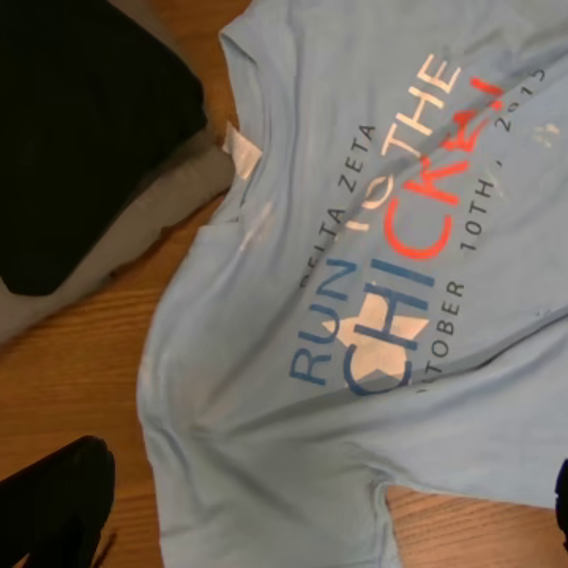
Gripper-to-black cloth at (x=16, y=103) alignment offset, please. Left by 20.2 cm / up by 3.5 cm.
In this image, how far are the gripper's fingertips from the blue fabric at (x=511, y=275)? 37.0 cm.
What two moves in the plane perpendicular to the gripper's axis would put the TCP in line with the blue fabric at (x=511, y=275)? Right by 14.5 cm / down by 11.1 cm.
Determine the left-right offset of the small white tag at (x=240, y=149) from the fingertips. Left by 8.1 cm.
